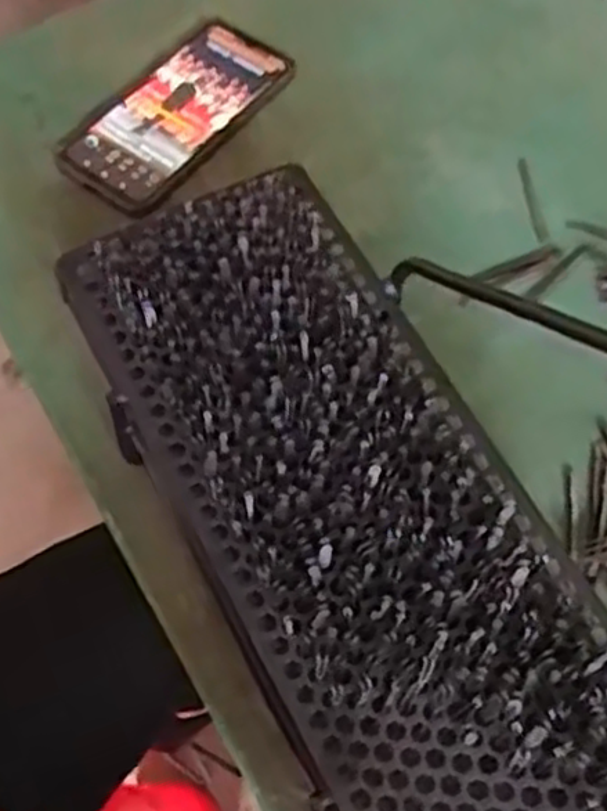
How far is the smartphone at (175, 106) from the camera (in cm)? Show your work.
Opposite edges: (90, 191), (254, 39)
Actual size parallel to the image plane ≈ 14.7 cm
Size in the image = √((254 - 90)² + (191 - 39)²) = 224 px
Focal length ≈ 900 px
Distance = focal length · actual size / size in the image = 900 · 14.7 / 224 = 59.1 cm
